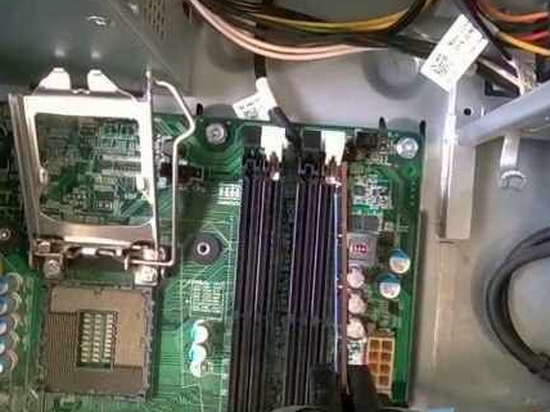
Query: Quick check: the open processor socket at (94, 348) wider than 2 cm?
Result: Yes.
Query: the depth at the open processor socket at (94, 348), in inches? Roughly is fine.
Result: 7 in.
